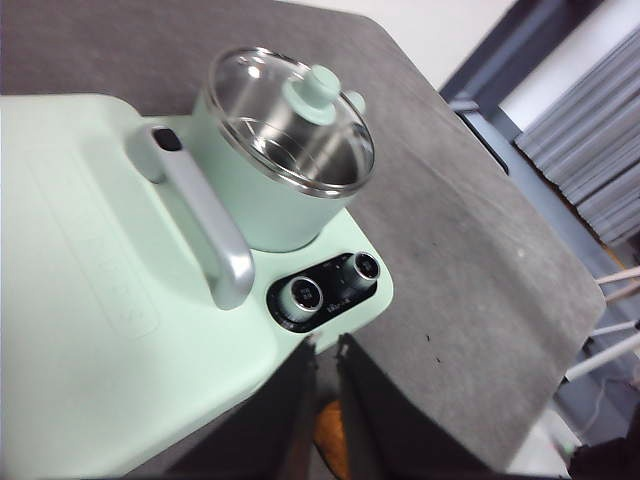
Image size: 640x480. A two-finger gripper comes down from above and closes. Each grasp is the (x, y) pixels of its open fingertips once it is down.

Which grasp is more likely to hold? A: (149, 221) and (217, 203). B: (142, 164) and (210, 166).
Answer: A

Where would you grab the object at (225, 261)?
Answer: [[157, 252], [245, 234]]

